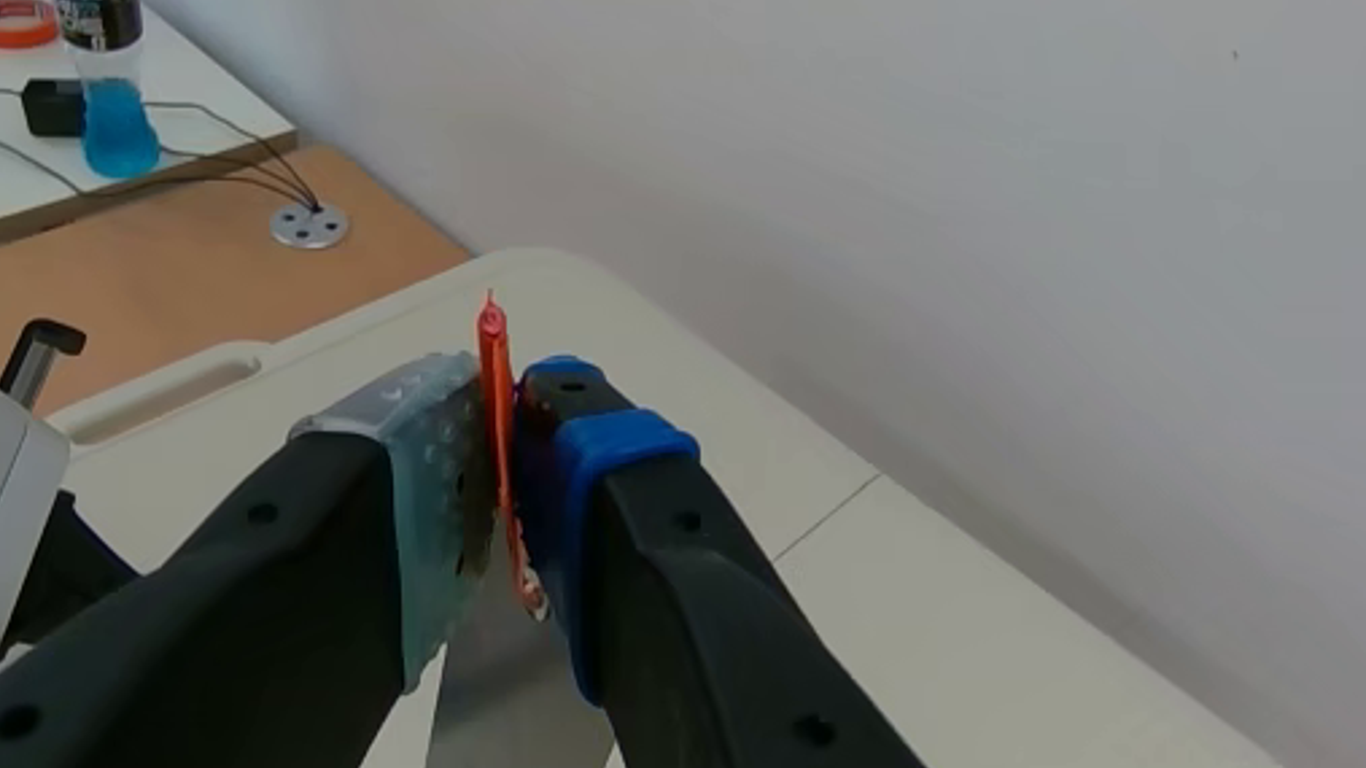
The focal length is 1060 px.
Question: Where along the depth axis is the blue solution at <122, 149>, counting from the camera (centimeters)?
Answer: approx. 100.8 centimeters

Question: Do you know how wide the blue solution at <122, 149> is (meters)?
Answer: approx. 0.061 meters

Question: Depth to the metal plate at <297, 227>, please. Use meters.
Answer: approx. 1.009 meters

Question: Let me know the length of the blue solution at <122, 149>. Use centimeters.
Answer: approx. 9.6 centimeters

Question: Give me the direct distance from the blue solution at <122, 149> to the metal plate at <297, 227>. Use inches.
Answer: approx. 7.3 inches

